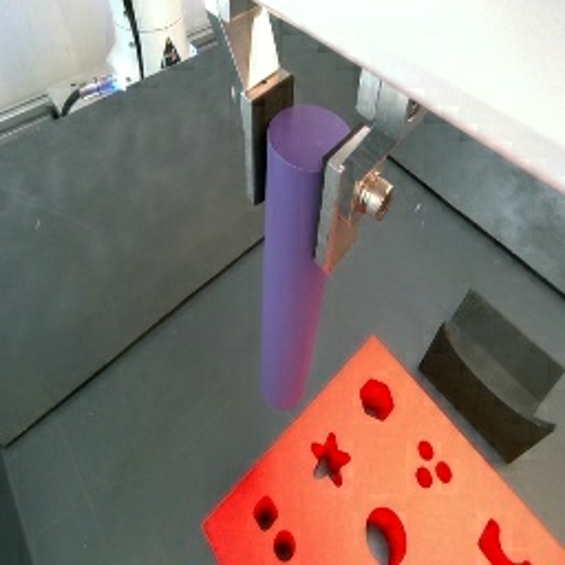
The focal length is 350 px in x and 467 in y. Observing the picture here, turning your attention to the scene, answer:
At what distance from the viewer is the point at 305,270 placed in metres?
0.158

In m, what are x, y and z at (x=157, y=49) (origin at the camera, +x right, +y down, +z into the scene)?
(-0.184, -0.275, 0.533)

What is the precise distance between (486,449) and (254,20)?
16.26 inches

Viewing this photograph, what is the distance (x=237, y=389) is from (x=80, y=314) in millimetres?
191

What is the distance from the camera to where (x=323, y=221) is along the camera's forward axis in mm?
129

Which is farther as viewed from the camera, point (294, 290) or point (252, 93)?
point (294, 290)

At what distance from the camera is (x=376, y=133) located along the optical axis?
11.3 cm

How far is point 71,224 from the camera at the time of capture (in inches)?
15.23

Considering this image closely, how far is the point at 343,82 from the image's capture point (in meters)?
0.613

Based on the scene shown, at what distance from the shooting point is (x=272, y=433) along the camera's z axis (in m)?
0.384

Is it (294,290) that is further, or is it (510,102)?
(294,290)

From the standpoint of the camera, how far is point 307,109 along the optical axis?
144 millimetres

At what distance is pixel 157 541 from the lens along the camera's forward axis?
33.0cm

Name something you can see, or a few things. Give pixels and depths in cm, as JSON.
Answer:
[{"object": "purple rod", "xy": [288, 290], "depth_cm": 16.6}]

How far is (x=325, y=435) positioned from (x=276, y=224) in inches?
9.17

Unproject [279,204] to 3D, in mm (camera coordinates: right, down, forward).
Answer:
(1, -24, 139)

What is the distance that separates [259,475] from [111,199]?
0.289 meters
